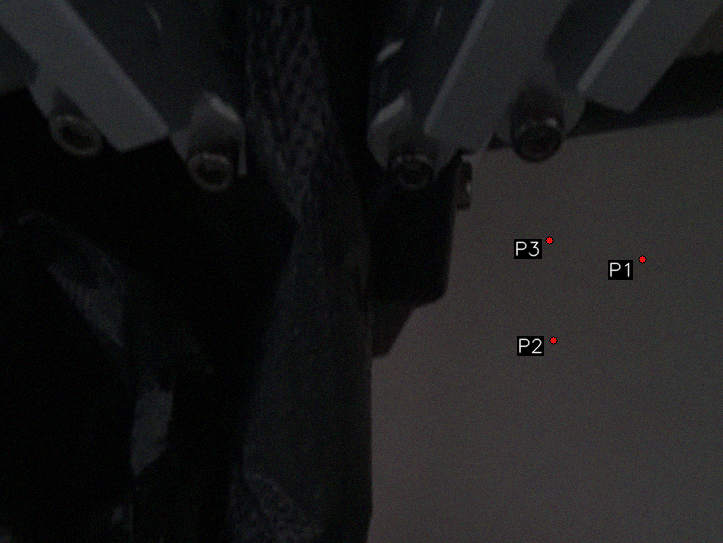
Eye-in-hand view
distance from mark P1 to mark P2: 8.3cm
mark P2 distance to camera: 44.3cm
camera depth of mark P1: 44.5cm
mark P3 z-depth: 49.0cm
